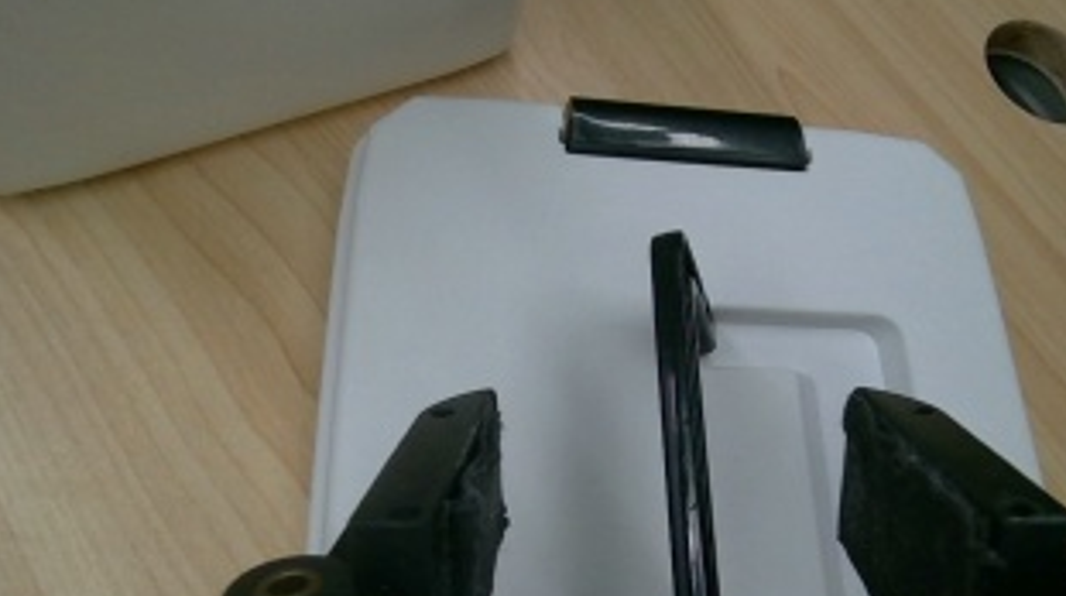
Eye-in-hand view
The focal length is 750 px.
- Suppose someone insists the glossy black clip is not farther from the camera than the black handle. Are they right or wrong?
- Wrong.
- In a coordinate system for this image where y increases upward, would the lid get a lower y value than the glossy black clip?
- Yes.
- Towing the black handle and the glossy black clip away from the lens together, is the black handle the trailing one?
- Yes.
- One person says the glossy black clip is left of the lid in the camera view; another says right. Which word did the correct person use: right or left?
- Right.
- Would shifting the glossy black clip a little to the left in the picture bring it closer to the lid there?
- Yes.
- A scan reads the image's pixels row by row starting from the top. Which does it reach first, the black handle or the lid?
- The lid.
